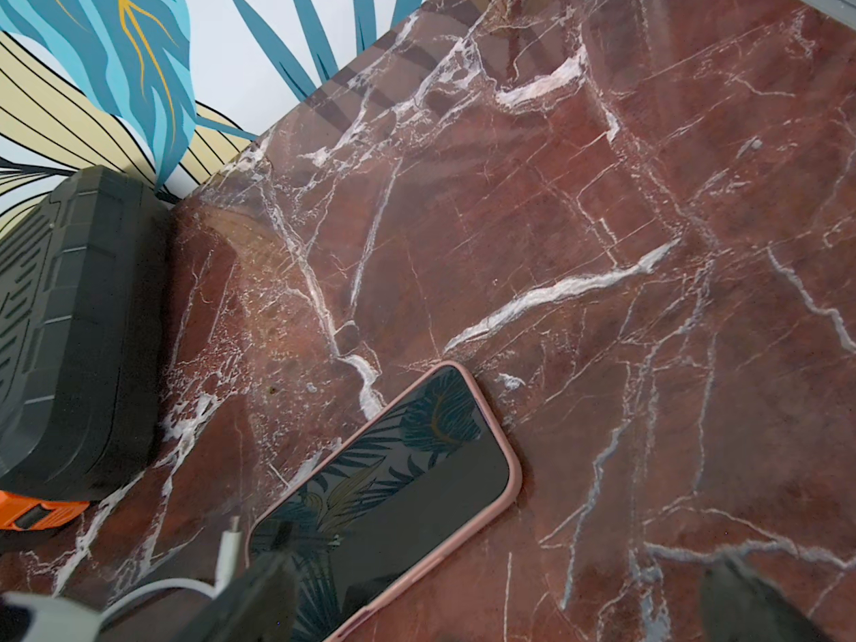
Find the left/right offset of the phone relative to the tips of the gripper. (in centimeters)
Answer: 5.1 cm left
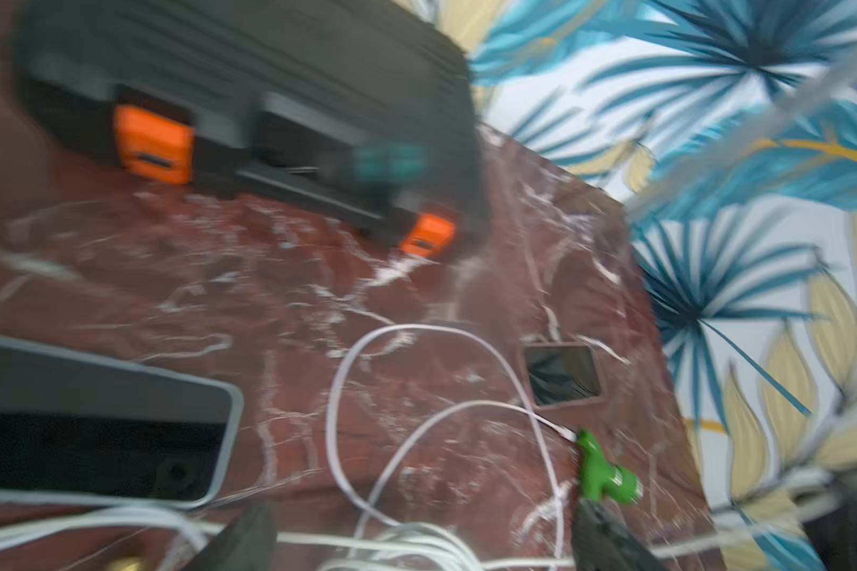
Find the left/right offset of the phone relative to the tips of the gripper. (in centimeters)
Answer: 20.8 cm left
